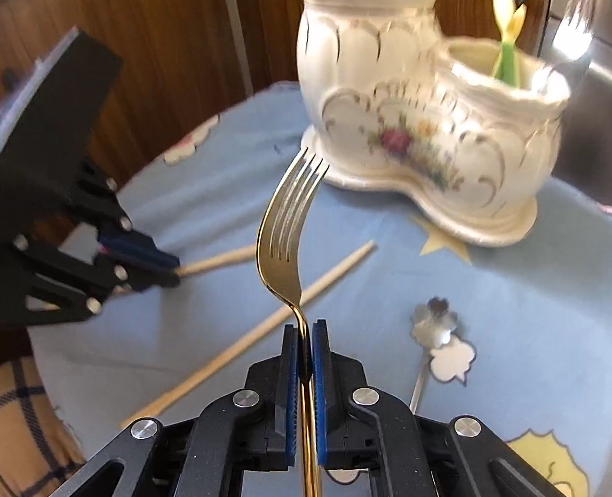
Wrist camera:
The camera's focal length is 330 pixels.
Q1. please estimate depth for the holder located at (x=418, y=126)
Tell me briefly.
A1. Maybe 16.6 cm.

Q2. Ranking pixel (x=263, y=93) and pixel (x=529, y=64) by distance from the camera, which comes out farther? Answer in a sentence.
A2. It's pixel (x=263, y=93).

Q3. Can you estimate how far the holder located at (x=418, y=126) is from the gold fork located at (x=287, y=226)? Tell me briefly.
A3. About 9.8 cm apart.

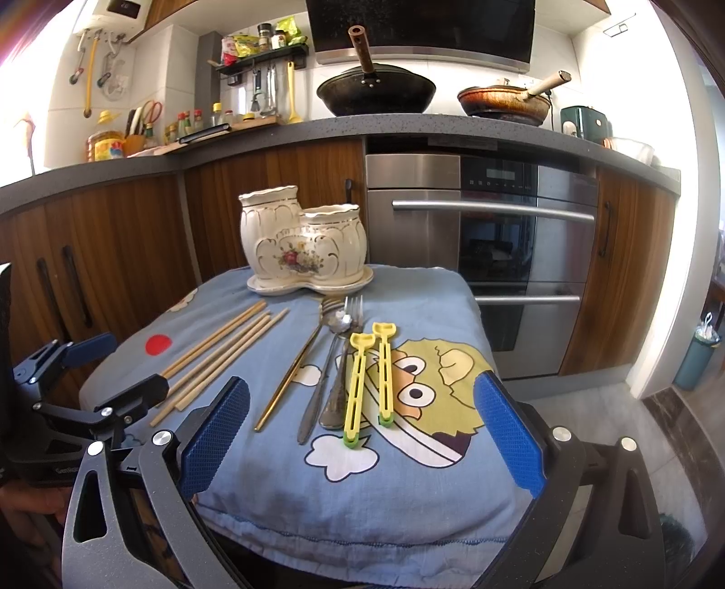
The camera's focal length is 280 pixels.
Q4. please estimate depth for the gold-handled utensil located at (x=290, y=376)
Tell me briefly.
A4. Maybe 22.9 cm.

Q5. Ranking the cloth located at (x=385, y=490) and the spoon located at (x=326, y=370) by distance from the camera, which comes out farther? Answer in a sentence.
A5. It's the spoon.

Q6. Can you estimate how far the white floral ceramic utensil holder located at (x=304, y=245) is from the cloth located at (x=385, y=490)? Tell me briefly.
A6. About 28.9 cm apart.

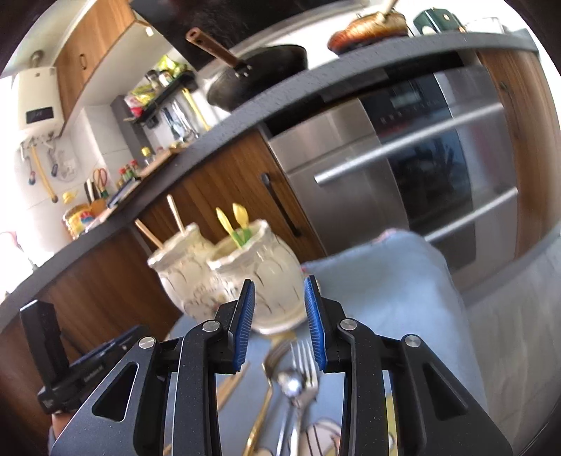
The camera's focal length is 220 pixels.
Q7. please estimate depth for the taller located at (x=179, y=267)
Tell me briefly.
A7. Maybe 22.2 cm.

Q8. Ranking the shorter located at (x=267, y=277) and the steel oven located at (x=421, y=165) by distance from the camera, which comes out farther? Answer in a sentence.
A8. It's the steel oven.

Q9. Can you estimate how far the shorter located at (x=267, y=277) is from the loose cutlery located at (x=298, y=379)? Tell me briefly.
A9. About 10.4 cm apart.

